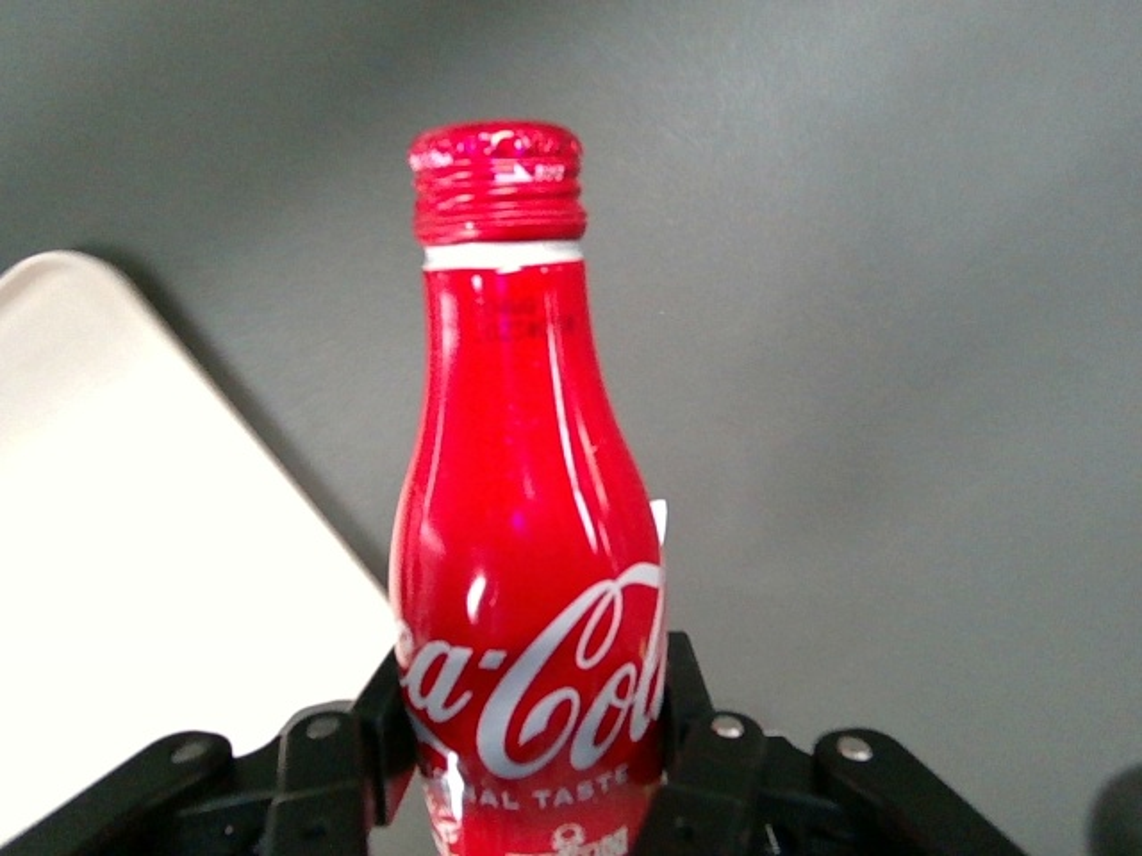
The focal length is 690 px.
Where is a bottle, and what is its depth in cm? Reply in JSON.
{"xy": [529, 596], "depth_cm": 10.4}
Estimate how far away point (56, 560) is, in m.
0.363
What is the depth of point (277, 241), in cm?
33.3
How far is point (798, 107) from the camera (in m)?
0.317
